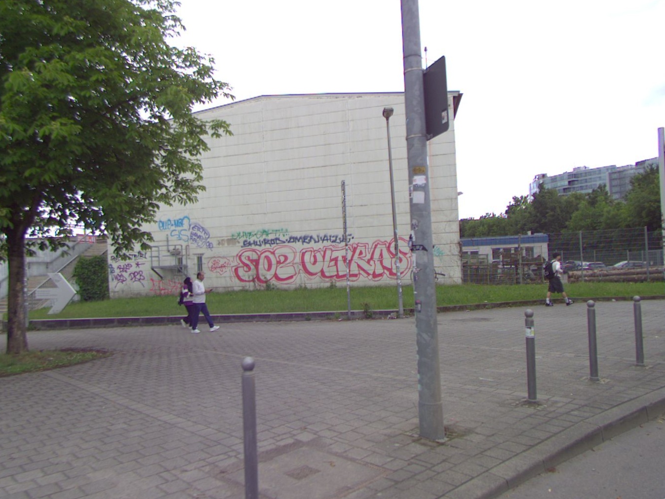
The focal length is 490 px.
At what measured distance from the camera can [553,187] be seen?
76.0m

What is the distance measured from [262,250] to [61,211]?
14.1m

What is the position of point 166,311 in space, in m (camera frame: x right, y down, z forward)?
(-6.11, 2.19, 17.46)

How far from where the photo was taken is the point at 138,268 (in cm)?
2547

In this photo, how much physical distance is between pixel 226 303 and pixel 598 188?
228 ft

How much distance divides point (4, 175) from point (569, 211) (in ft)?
254

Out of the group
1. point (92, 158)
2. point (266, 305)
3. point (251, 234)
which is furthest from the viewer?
point (251, 234)

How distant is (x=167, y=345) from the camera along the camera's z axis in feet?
36.7

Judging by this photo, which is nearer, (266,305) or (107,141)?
(107,141)

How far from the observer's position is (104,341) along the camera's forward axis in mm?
12783

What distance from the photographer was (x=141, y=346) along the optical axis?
11.1 metres

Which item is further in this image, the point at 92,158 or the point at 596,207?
the point at 596,207

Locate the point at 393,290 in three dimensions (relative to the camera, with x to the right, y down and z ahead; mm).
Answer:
(2367, 1593, 19869)

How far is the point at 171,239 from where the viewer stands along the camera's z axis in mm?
25205

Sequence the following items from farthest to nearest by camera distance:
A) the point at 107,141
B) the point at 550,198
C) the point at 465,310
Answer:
1. the point at 550,198
2. the point at 465,310
3. the point at 107,141

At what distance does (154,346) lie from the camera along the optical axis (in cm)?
1118

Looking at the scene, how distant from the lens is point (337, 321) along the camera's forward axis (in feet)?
48.9

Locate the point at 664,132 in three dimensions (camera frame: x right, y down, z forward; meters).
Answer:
(6.58, -2.24, 10.61)

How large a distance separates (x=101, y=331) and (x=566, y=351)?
525 inches

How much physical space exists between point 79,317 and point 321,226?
1164 centimetres

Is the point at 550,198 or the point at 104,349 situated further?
the point at 550,198

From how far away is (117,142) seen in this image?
9.11 meters

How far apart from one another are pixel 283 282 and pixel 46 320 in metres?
10.8
